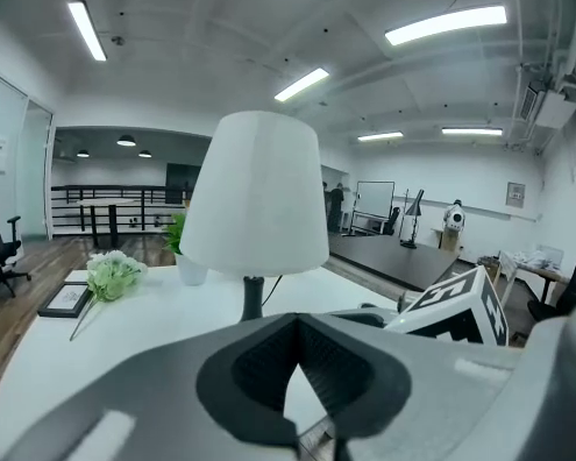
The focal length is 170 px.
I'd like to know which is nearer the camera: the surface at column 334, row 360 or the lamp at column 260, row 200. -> the surface at column 334, row 360
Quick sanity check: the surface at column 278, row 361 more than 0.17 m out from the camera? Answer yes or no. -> no
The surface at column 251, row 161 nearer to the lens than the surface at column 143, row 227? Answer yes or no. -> yes
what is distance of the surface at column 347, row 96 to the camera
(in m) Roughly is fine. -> ~2.96 m
